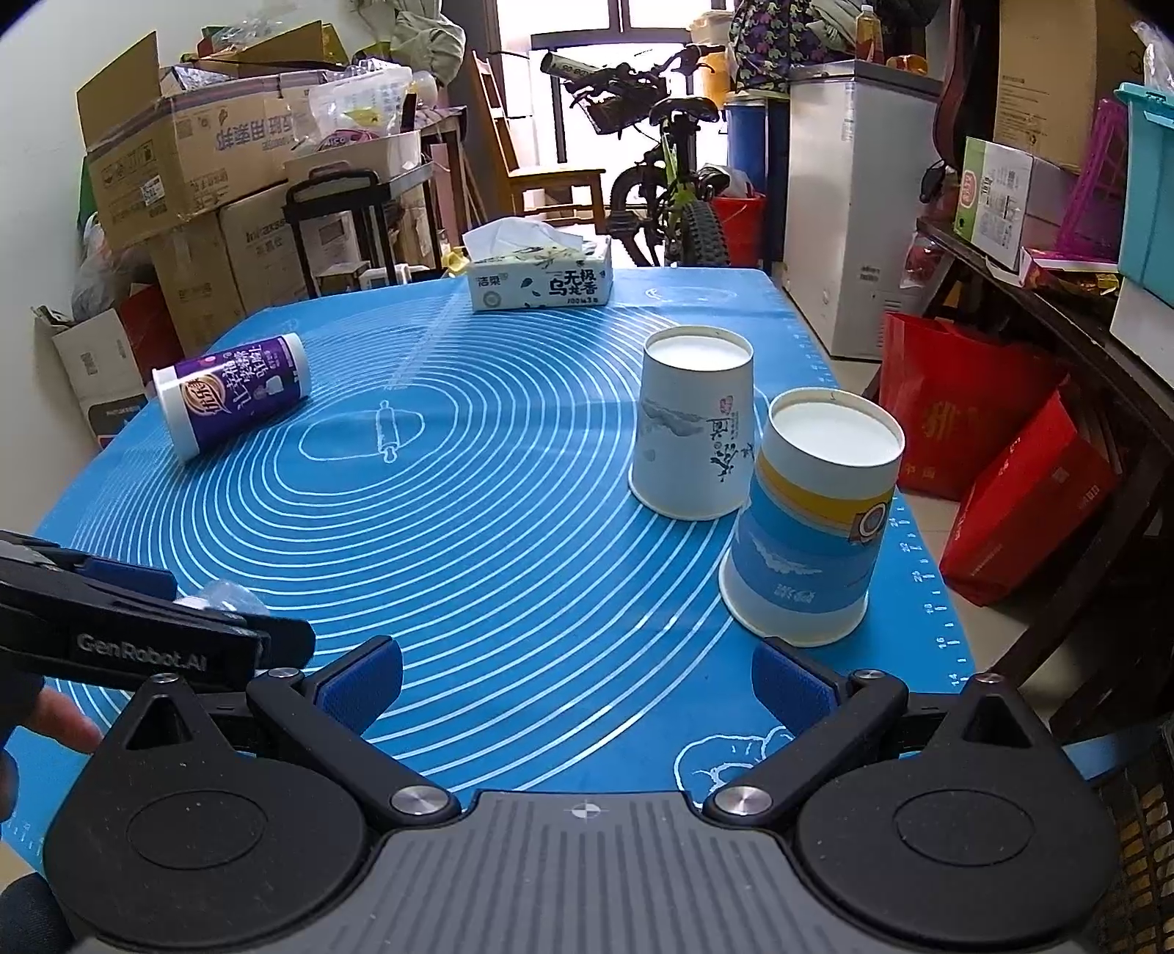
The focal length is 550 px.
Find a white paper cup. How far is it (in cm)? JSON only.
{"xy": [695, 415], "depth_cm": 24.1}
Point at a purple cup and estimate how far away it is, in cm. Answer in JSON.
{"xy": [213, 395], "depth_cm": 33.3}
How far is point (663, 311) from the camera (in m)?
0.485
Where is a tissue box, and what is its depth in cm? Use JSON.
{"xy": [544, 276], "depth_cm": 48.4}
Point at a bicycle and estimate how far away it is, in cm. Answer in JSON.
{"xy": [698, 236], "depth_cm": 69.0}
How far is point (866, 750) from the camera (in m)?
0.071
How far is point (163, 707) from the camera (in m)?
0.067
